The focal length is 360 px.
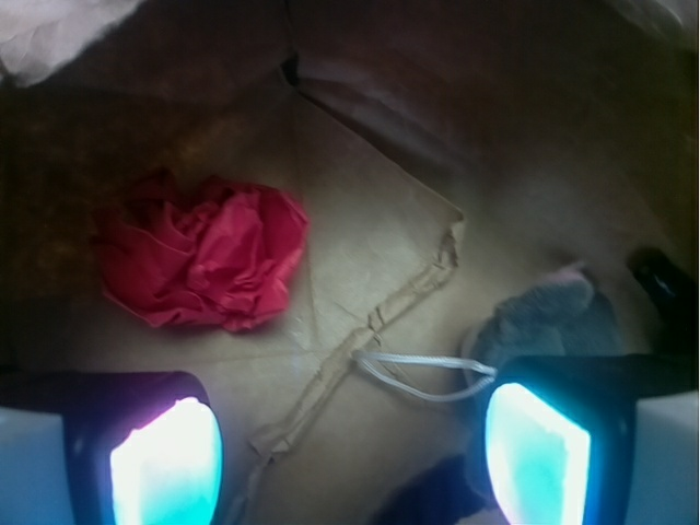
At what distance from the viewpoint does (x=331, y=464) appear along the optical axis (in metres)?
0.123

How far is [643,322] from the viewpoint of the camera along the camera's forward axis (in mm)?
129

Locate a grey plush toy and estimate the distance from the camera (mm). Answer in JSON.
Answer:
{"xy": [547, 324], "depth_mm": 92}

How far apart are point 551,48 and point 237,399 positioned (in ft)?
0.472

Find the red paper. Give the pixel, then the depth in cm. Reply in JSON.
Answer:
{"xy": [202, 257], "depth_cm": 9.7}

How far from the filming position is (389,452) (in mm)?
125

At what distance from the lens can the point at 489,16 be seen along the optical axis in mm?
94

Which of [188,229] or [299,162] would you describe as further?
[299,162]

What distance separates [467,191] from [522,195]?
0.020 meters

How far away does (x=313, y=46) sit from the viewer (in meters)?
0.121

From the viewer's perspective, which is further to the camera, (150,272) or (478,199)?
(478,199)

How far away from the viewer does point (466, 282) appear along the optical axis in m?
0.135

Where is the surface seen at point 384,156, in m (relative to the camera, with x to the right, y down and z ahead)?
(0.020, -0.043, 0.139)

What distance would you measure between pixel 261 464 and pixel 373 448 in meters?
0.039

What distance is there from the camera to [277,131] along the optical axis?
13.9 cm

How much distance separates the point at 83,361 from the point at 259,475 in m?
0.074

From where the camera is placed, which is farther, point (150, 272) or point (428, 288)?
point (428, 288)

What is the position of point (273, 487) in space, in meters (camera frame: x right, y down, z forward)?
(-0.020, 0.075, 0.121)

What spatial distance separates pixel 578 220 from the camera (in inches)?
5.08
